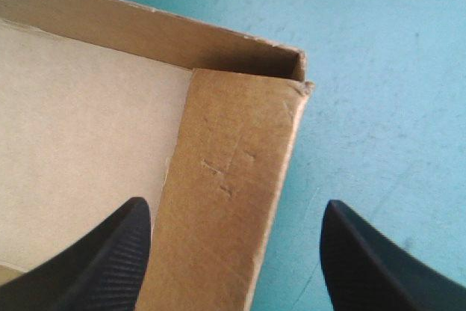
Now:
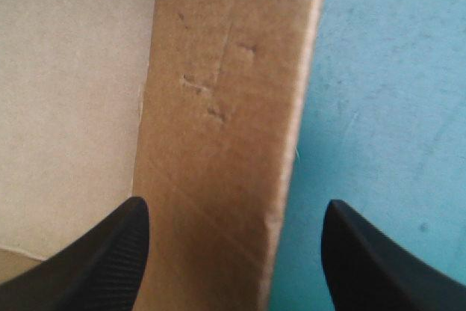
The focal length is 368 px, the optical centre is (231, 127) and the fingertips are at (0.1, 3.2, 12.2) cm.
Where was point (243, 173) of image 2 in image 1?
[241, 230]
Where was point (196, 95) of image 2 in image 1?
[213, 175]
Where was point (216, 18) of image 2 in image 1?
[231, 130]
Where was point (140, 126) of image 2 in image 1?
[164, 187]
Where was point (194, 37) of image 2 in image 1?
[214, 137]
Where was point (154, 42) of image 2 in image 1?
[182, 129]
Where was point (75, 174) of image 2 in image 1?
[99, 217]
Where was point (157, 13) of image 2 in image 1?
[186, 110]
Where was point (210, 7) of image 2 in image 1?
[228, 121]
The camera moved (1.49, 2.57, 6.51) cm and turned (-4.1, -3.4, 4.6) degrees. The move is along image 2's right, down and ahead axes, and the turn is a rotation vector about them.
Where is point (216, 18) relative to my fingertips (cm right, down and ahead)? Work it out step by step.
Match in image 1: (231, 130)
Lens distortion: small
Corrected for the turn = (231, 130) rotated by (4.1, 3.4, -4.6) degrees = (252, 103)
Disparity in y = 103 - 18 = 85 px
Pixels from centre = 103 - 127 = -24 px
Depth = (focal length * move down - pixels from centre * move ahead) / disparity = (368 * 2.57 - (-24) * 6.51) / 85 = (945.76 - (-156.24)) / 85 = 1102 / 85 = 13.0 cm
Right of the camera = (x - centre x) * depth / focal length = (216 - 231) * 13.0 / 368 = -0.5 cm
Down from the camera = (y - centre y) * depth / focal length = (18 - 127) * 13.0 / 368 = -3.9 cm
From the fingertips = (right, down, depth) - fingertips = (-0.5, -3.9, 13.0) - (0.1, 3.2, 12.2) = (-0.6, -7.1, 0.8) cm
Would closing now pinch that exact spot? no
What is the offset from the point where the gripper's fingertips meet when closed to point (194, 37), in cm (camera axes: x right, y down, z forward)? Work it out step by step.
Match in image 1: (214, 137)
Lens distortion: small
Corrected for the turn = (214, 137) rotated by (4.1, 3.4, -4.6) degrees = (236, 111)
Disparity in y = 111 - 37 = 74 px
Pixels from centre = 111 - 127 = -16 px
Depth = (focal length * move down - pixels from centre * move ahead) / disparity = (368 * 2.57 - (-16) * 6.51) / 74 = (945.76 - (-104.16)) / 74 = 1049.92 / 74 = 14.2 cm
Right of the camera = (x - centre x) * depth / focal length = (194 - 231) * 14.2 / 368 = -1.4 cm
Down from the camera = (y - centre y) * depth / focal length = (37 - 127) * 14.2 / 368 = -3.5 cm
From the fingertips = (right, down, depth) - fingertips = (-1.4, -3.5, 14.2) - (0.1, 3.2, 12.2) = (-1.5, -6.7, 2.0) cm
Would closing now pinch that exact spot? no
